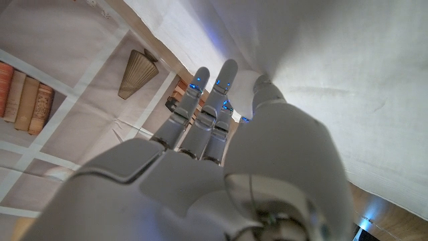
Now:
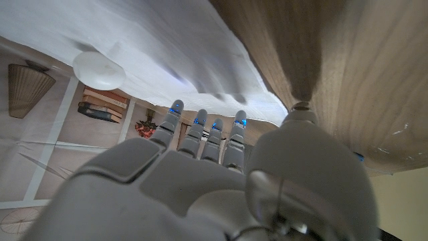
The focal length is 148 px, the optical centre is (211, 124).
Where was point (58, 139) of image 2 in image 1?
[142, 126]
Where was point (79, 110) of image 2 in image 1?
[166, 104]
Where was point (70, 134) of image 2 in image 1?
[152, 124]
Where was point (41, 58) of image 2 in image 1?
[157, 50]
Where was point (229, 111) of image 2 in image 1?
[397, 196]
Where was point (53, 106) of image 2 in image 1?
[149, 94]
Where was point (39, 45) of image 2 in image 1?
[177, 44]
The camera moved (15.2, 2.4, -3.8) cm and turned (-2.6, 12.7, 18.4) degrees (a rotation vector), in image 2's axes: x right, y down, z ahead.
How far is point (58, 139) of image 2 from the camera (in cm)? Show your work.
In image 1: (142, 126)
Lens distortion: small
With the camera's turn undone = (142, 126) rotated by (2.6, -12.7, -18.4) degrees = (101, 150)
Disparity in x = 101 - 58 = 43 px
Pixels from centre = 101 - 211 = -110 px
Depth = (focal length * move right - pixels from centre * move ahead) / disparity = (148 * 15.2 - (-110) * (-3.8)) / 43 = (2249.6 - 418) / 43 = 1831.6 / 43 = 42.6 cm
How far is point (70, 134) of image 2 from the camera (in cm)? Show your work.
In image 1: (152, 124)
Lens distortion: small
With the camera's turn undone = (152, 124) rotated by (2.6, -12.7, -18.4) degrees = (113, 144)
Disparity in x = 113 - 70 = 43 px
Pixels from centre = 113 - 211 = -98 px
Depth = (focal length * move right - pixels from centre * move ahead) / disparity = (148 * 15.2 - (-98) * (-3.8)) / 43 = (2249.6 - 372.4) / 43 = 1877.2 / 43 = 43.7 cm
